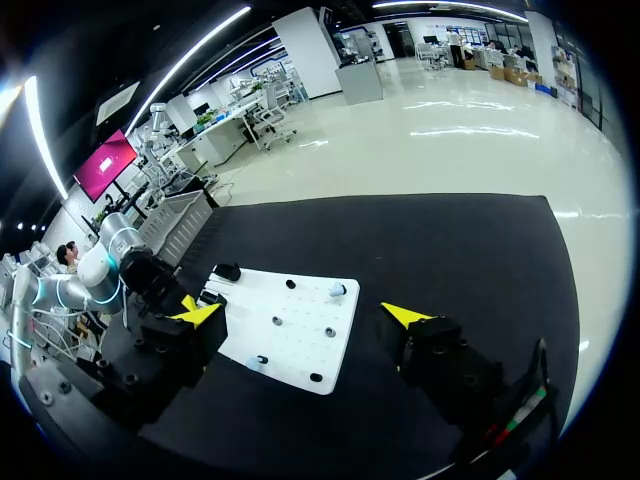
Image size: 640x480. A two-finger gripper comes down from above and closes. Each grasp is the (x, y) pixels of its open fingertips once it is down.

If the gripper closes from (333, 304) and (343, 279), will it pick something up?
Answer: Yes

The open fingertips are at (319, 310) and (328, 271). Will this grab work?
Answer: No

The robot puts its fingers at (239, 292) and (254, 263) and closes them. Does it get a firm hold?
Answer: No

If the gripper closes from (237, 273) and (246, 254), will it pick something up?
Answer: No

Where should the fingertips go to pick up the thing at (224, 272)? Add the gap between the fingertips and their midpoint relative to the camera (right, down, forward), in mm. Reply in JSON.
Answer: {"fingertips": [[221, 290], [238, 259]], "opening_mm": 69, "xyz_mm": [-146, 76, 373]}

